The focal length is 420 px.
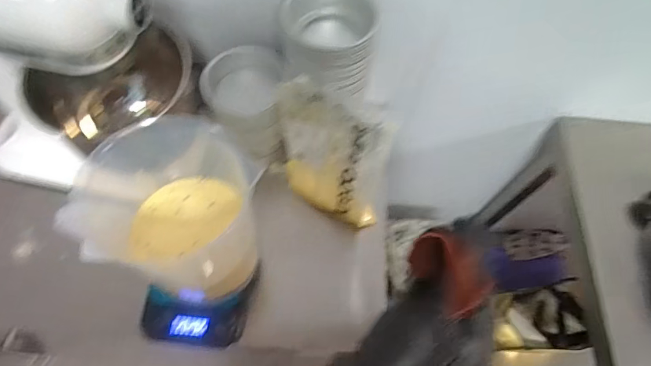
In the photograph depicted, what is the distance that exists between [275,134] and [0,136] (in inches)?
19.76

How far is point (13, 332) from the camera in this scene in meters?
1.187

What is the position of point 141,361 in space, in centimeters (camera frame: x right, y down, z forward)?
(-57.9, 56.3, 131.6)

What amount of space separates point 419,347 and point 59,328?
1.392 meters

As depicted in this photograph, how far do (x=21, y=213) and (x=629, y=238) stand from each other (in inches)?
46.33

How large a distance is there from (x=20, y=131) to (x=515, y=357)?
150.1cm

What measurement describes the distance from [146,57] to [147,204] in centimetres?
23.1

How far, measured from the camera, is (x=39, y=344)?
4.284ft

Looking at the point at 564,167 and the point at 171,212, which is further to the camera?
the point at 564,167

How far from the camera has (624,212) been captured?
0.787 m

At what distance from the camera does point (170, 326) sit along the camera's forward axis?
650mm

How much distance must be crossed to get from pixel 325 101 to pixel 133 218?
0.323 metres

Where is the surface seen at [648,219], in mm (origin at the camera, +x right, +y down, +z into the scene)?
(598, 67, 773)

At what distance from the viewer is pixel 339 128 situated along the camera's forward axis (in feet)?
2.099

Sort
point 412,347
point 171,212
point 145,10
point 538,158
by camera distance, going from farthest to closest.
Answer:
point 538,158 > point 171,212 > point 145,10 > point 412,347

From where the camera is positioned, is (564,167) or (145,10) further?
(564,167)

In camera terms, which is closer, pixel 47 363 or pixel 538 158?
pixel 538 158

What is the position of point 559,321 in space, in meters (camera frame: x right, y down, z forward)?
(0.612, 0.362, 1.094)

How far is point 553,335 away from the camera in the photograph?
1100 mm

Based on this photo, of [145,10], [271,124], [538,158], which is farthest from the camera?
[538,158]

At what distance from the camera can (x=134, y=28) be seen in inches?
18.99

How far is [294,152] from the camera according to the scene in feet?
2.427

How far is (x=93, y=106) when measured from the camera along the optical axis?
2.168ft
